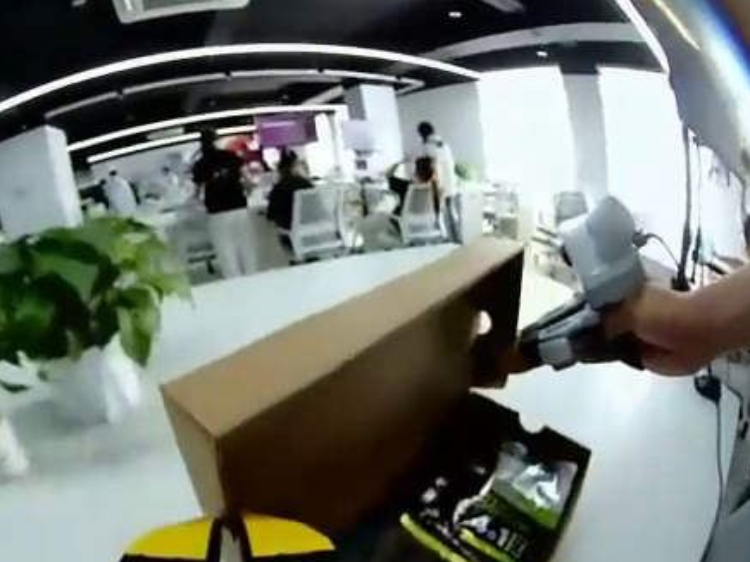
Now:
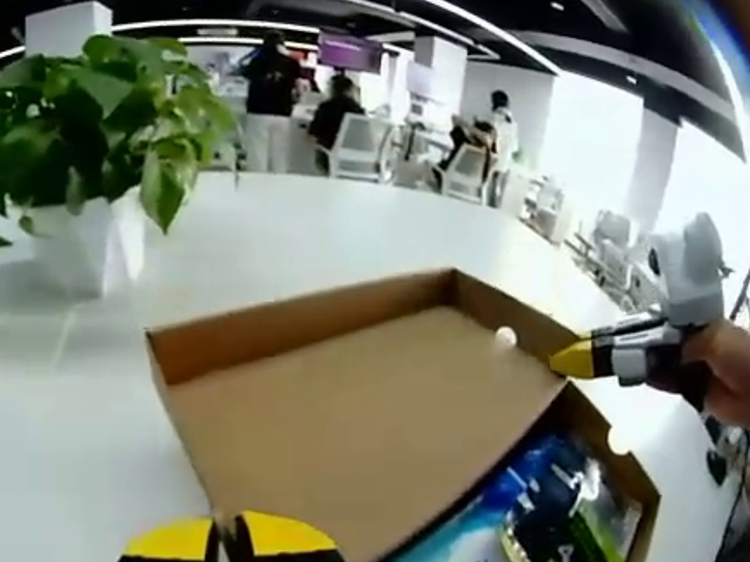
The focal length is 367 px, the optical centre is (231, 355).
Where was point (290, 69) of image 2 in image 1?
[234, 163]
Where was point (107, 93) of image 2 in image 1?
[80, 277]
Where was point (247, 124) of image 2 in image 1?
[210, 226]
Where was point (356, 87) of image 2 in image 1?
[300, 160]
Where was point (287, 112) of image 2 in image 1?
[243, 204]
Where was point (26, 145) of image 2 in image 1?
[33, 320]
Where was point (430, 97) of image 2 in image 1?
[370, 148]
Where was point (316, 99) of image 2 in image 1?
[269, 179]
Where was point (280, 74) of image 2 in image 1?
[226, 170]
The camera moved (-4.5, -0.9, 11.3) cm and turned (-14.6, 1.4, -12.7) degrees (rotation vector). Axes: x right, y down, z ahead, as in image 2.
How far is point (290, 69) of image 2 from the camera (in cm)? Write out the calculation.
Same point in image 1: (234, 163)
Lens distortion: too large to triangulate
Depth ≈ 197.1 cm
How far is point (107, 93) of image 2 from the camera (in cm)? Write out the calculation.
Same point in image 1: (80, 277)
Lens distortion: too large to triangulate
Depth ≈ 19.9 cm
